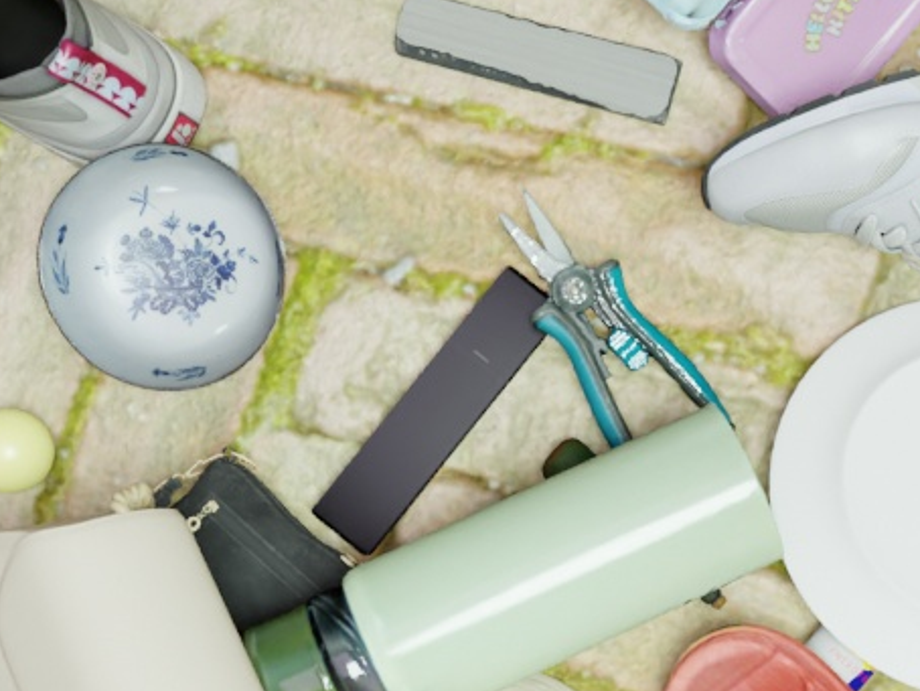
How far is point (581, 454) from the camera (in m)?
0.848
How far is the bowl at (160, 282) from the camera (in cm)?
86.6
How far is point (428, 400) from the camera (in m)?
0.869
